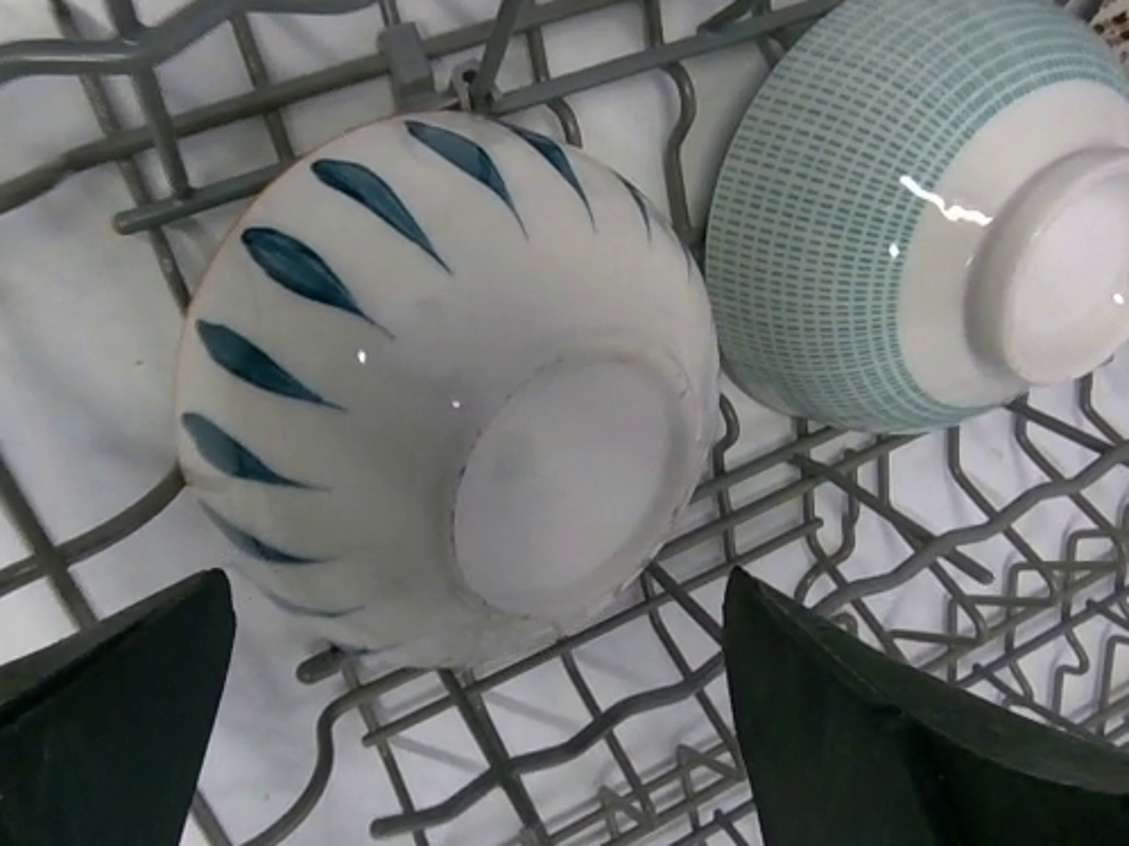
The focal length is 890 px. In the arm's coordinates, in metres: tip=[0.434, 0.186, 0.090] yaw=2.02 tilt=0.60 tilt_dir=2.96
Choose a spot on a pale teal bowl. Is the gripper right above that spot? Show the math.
Pale teal bowl: pixel (874, 195)
Spot straight below the gripper: (468, 589)
Offset right in the picture ≈ 0.098 m
Offset up in the picture ≈ 0.058 m
Picture right, in the arm's axes = (cos(yaw), sin(yaw)) = (cos(2.02), sin(2.02)) = (-0.434, 0.901)
Picture up, in the arm's axes = (-sin(yaw), cos(yaw)) = (-0.901, -0.434)
Move = offset right * picture right + offset up * picture up = 0.098 * (-0.434, 0.901) + 0.058 * (-0.901, -0.434) = (-0.095, 0.063) m
Target = tip + move = (0.434, 0.186) + (-0.095, 0.063) = (0.339, 0.249) m
Length of the move = sqrt((-0.095)^2 + 0.063^2) = 0.114 m
Lined up (within 0.02 m)? 0.114 >= 0.02, so no
